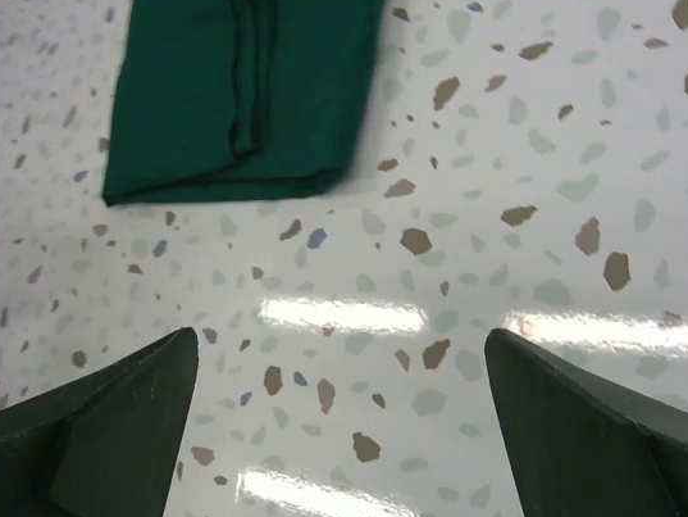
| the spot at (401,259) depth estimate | 31.4 cm |
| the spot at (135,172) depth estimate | 41.2 cm |
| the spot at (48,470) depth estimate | 7.4 cm |
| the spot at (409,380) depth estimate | 29.0 cm |
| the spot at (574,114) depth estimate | 29.1 cm |
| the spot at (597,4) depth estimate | 30.4 cm |
